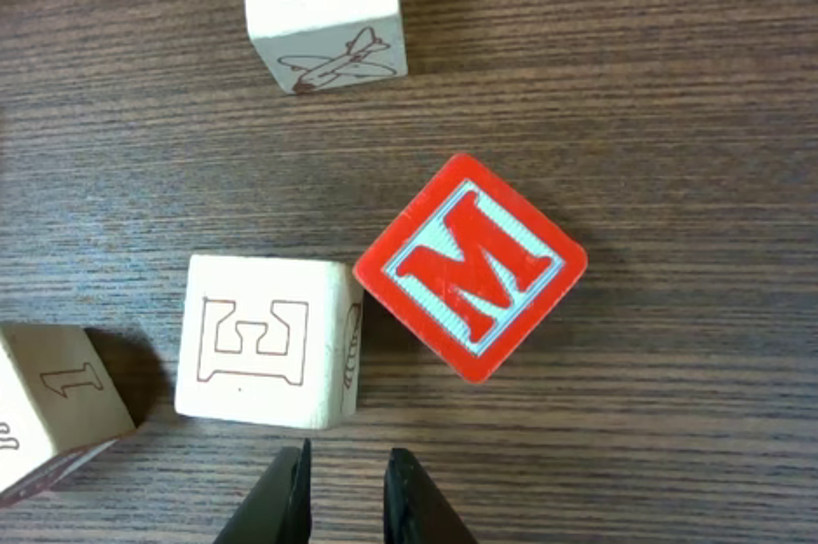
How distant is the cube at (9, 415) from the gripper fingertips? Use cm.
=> 6.8 cm
